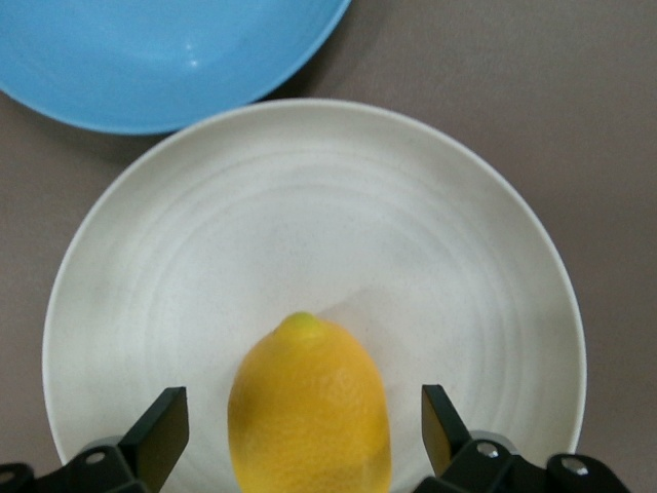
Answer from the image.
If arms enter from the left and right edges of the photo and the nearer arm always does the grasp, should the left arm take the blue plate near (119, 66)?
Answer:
yes
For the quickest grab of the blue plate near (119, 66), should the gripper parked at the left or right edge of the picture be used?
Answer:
left
